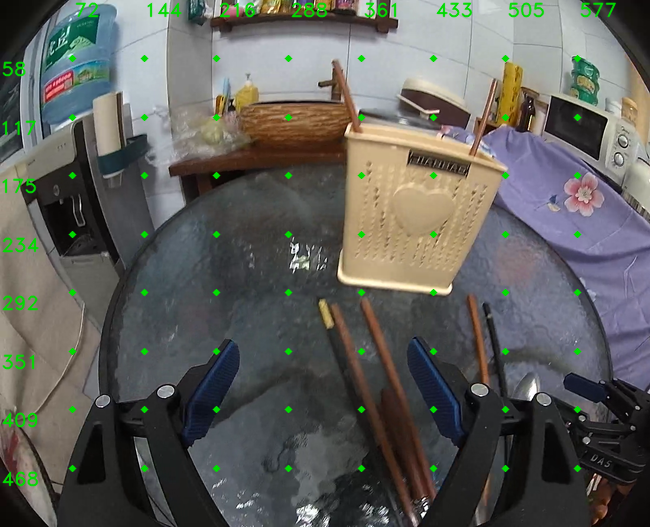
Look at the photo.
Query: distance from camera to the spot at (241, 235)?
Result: Estimated at 33.5 cm.
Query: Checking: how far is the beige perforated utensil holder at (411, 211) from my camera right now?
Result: The camera is 19.9 cm from the beige perforated utensil holder at (411, 211).
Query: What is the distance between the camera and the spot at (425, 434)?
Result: Estimated at 14.9 cm.
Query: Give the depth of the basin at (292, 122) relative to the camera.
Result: The depth is 60.3 cm.
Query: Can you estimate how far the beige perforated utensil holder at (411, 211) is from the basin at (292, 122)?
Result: That's roughly 57.0 cm.
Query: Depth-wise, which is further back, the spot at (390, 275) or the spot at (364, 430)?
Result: I think the spot at (390, 275).
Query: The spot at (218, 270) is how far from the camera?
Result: Roughly 27.8 cm.
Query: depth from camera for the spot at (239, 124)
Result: The spot at (239, 124) sits about 71.2 cm away.
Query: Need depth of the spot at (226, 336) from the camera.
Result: Approximately 21.2 cm.
